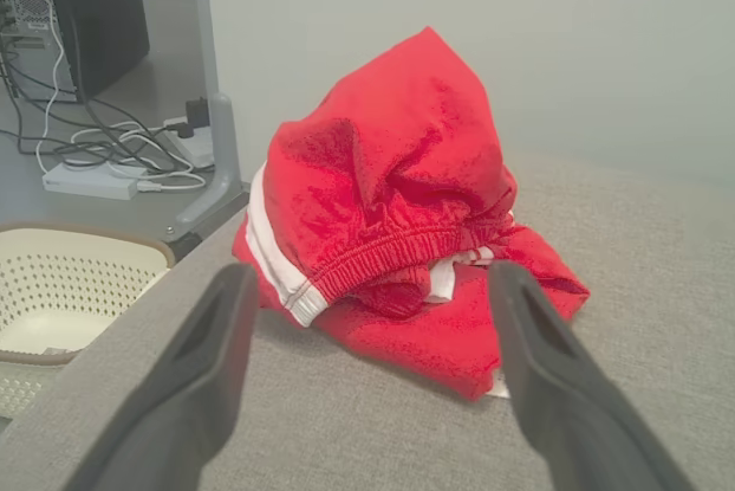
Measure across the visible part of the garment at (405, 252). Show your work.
Real span ≈ 17.1 cm
Edges: (320, 102), (485, 392)
Span in the image = √((485 − 320)² + (392 − 102)²) = 334 px
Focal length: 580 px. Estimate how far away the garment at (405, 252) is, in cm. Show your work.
Depth = focal length × real span / span in the image = 580 × 17.1 / 334 = 29.7 cm
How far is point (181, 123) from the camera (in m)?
1.425
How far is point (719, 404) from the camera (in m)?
0.276
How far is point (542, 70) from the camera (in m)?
0.773
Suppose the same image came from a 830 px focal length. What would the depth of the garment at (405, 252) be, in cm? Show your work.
Depth = focal length × real span / span in the image = 830 × 17.1 / 334 = 42.5 cm
